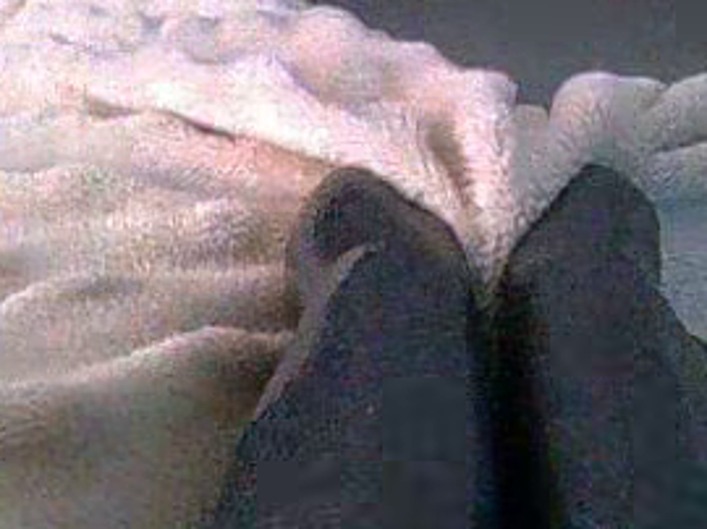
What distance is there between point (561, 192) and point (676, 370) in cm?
2.9

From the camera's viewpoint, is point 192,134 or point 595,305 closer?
point 595,305

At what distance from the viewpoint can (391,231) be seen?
85 mm

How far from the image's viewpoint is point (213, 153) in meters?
0.126

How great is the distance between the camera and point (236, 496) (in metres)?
0.063

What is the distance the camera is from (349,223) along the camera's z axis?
0.089m

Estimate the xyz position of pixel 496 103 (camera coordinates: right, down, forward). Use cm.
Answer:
(1.4, -1.6, 10.5)

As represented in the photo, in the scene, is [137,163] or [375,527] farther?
[137,163]

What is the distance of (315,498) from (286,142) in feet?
0.206

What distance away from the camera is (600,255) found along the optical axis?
79 mm

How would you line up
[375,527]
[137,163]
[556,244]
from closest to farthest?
[375,527] → [556,244] → [137,163]

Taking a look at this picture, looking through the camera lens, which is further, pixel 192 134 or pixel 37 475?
pixel 192 134

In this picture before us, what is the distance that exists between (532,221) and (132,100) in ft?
0.232

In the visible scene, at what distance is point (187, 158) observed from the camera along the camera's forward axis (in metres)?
0.126

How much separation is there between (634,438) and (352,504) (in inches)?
0.66

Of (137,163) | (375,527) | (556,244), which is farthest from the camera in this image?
(137,163)

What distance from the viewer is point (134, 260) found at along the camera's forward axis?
113mm

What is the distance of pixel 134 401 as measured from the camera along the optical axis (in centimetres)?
8.5

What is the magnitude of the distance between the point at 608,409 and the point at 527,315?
0.51 inches

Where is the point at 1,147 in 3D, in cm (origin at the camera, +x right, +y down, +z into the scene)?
(-4.9, -1.6, 14.9)

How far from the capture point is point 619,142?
108mm

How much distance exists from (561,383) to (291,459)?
1.7 centimetres

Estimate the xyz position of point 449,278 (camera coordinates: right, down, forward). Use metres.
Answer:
(0.007, 0.001, 0.079)
